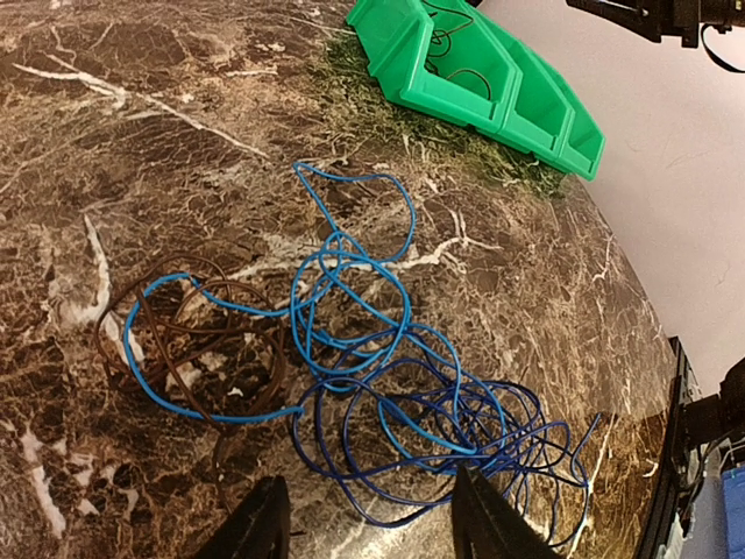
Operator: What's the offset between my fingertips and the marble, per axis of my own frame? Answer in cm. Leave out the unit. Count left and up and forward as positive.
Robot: [+11.4, +9.2, +14.2]
